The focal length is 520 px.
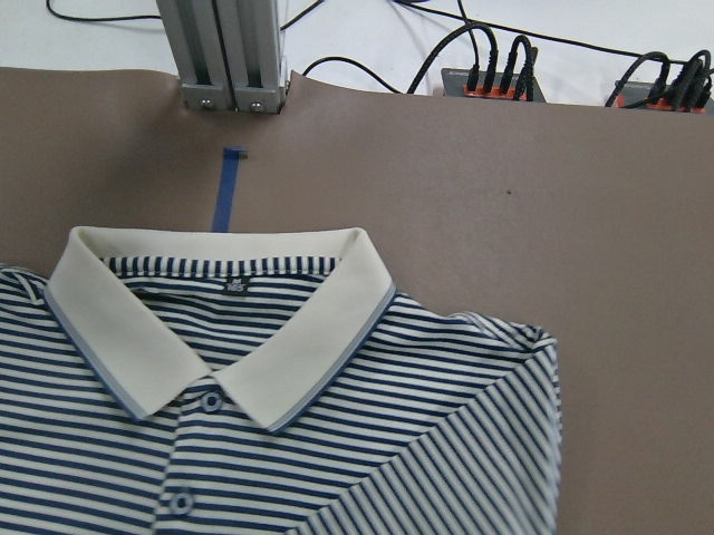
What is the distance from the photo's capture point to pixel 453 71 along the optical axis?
0.50 meters

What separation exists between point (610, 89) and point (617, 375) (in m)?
0.34

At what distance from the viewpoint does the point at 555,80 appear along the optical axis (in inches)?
20.51

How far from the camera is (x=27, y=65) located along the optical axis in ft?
1.60

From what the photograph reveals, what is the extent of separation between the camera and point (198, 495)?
25.3 cm

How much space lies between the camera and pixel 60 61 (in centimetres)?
49.4

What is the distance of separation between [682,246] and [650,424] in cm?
12.2

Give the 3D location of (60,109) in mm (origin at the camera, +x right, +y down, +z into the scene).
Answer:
(-200, -105, 345)

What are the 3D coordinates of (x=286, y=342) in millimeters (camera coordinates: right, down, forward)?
(-40, 42, 285)

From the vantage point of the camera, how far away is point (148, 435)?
26.7 cm

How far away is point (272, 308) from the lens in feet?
0.97

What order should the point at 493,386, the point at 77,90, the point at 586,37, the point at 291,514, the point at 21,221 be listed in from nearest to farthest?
the point at 291,514
the point at 493,386
the point at 21,221
the point at 77,90
the point at 586,37

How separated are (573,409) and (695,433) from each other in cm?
7.0

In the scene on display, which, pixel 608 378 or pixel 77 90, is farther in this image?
pixel 77 90

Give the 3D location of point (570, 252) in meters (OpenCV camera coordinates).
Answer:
(0.137, -0.009, 0.332)

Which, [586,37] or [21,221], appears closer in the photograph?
[21,221]

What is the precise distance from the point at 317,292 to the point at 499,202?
5.46 inches

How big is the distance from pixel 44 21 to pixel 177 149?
310 mm

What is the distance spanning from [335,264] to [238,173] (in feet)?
0.31

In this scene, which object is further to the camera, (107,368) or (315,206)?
(315,206)

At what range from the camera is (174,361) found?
0.27 meters

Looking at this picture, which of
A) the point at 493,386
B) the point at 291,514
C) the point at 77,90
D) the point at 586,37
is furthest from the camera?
the point at 586,37

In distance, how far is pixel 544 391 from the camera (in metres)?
0.28
